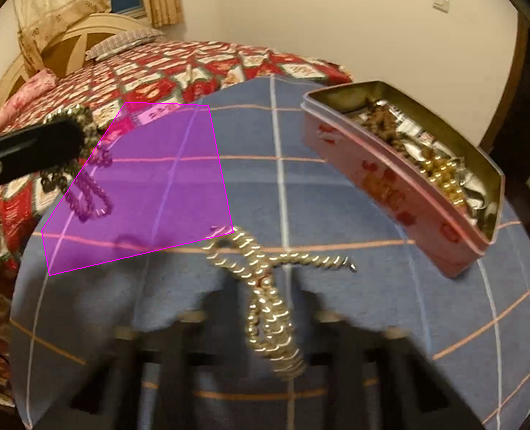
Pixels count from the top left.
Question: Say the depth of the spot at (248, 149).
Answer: 199 millimeters.

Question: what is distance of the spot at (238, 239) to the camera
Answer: 139 millimeters.

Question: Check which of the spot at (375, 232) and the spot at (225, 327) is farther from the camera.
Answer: The spot at (375, 232).

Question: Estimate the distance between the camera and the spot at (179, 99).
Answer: 283 millimeters.

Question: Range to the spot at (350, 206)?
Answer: 162 millimeters.

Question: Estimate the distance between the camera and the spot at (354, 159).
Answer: 165 millimeters.

